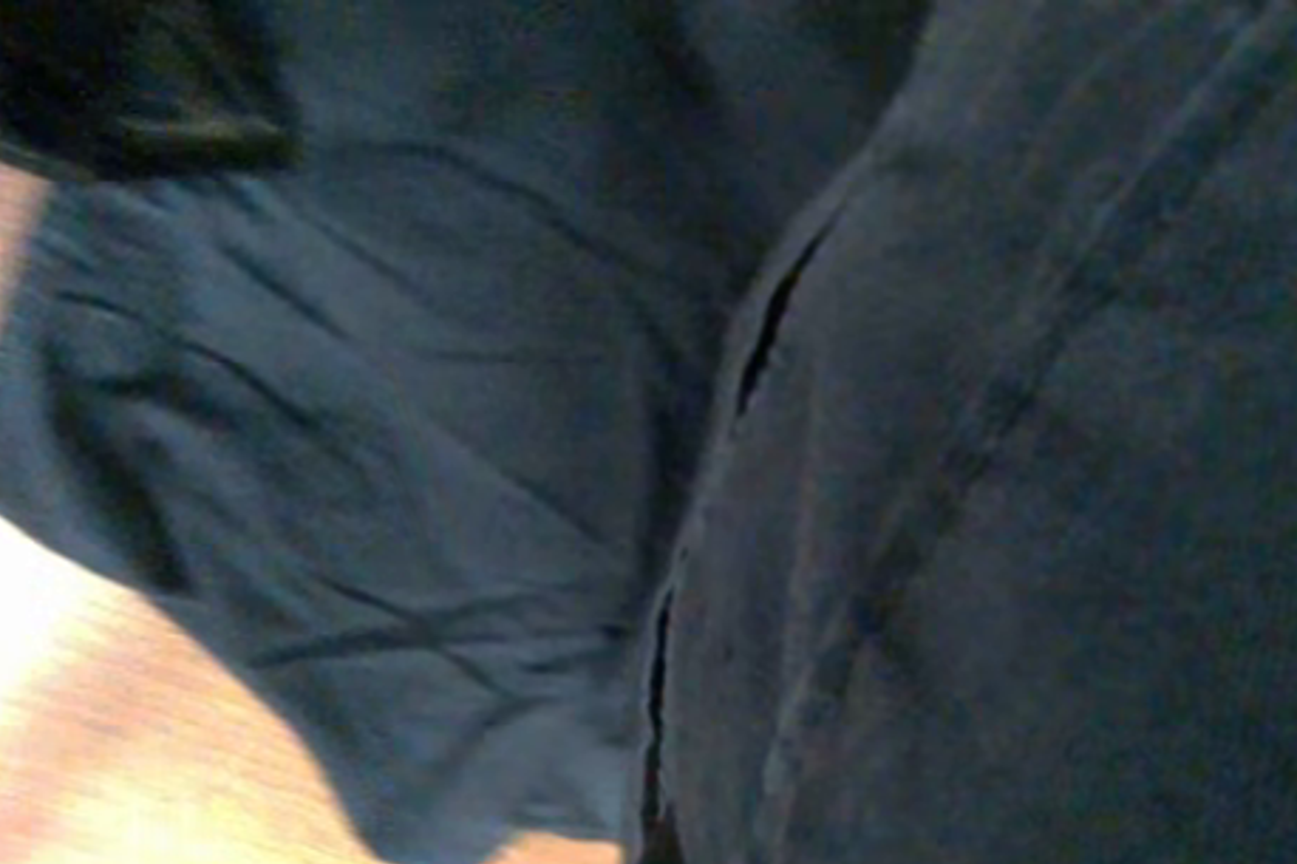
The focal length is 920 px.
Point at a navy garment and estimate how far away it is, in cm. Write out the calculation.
Position in the image: (338, 409)
Opposite edges: (47, 210), (698, 453)
Size in pixels = sqrt((698 - 47)**2 + (453 - 210)**2) = 695 px
Actual size ~ 22.3 cm
Depth = focal length * actual size / size in pixels = 920 * 22.3 / 695 = 29.5 cm
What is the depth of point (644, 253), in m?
0.295
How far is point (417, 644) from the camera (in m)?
0.314
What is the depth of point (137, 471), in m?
0.303
